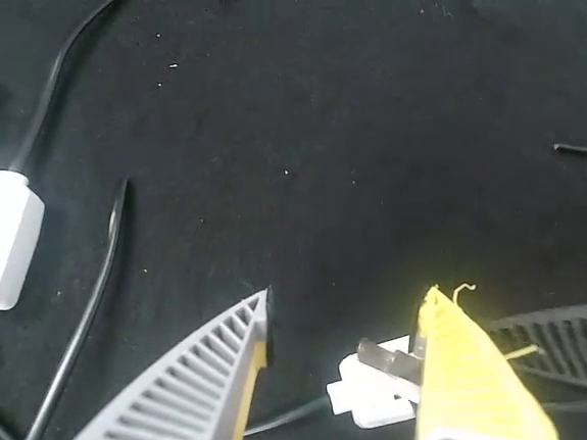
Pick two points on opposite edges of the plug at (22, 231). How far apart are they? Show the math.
Physical size ≈ 4.7 cm
Edge pixels: (22, 176), (22, 288)
Size in pixels = 288 - 176 = 112 px
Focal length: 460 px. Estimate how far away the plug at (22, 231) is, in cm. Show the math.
Distance = focal length * physical size / size in pixels = 460 * 4.7 / 112 = 19.3 cm
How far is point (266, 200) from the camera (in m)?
0.217
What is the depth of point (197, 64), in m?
0.243
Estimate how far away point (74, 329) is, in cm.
18.8
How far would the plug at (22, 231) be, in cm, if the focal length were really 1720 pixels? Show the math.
Distance = focal length * physical size / size in pixels = 1720 * 4.7 / 112 = 72.2 cm
